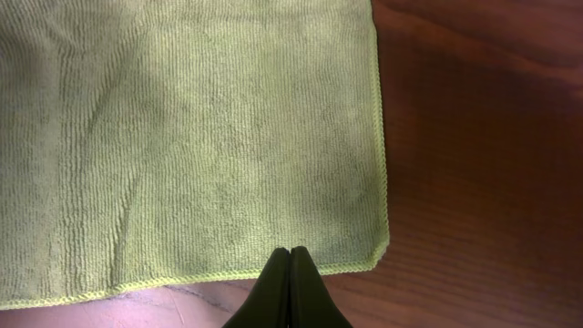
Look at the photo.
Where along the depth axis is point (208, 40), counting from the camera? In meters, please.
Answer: The camera is 0.166 meters from point (208, 40).
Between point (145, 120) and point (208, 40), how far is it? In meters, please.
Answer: That's roughly 0.057 meters.
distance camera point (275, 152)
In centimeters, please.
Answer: Roughly 16.4 centimeters.
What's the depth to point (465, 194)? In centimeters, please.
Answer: Roughly 17.0 centimeters from the viewpoint.
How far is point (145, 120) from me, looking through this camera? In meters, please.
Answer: That's 0.161 meters.
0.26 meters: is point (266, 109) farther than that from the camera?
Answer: No.
